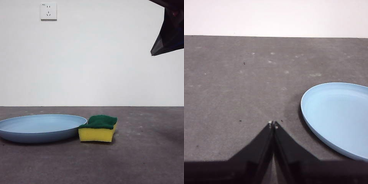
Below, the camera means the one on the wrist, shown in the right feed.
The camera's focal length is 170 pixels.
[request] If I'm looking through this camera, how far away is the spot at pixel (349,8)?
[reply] 74 cm.
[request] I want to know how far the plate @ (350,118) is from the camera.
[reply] 32 cm.
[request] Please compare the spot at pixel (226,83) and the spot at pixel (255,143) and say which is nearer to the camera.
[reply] The spot at pixel (255,143).
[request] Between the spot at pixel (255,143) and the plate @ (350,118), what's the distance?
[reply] 27 cm.
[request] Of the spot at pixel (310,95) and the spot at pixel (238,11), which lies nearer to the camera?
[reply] The spot at pixel (310,95).
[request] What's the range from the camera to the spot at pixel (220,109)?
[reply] 33 cm.
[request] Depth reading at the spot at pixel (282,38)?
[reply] 75 cm.
